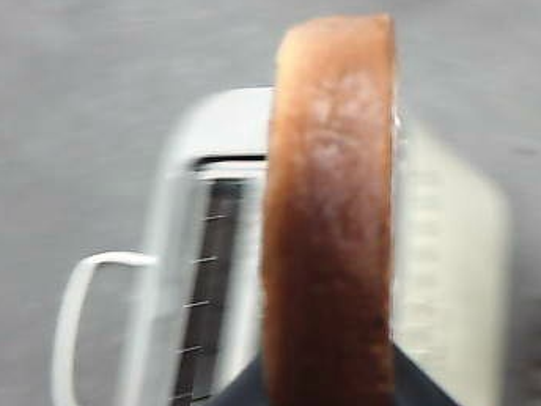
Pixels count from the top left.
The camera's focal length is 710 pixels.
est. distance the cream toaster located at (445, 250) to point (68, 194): 18.8 inches
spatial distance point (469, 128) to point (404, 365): 17.0 inches
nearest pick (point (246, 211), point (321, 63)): point (321, 63)
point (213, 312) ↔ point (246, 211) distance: 2.5 inches
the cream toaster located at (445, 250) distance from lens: 14.9 inches
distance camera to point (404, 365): 4.2 inches
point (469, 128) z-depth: 20.1 inches
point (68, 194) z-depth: 29.5 inches
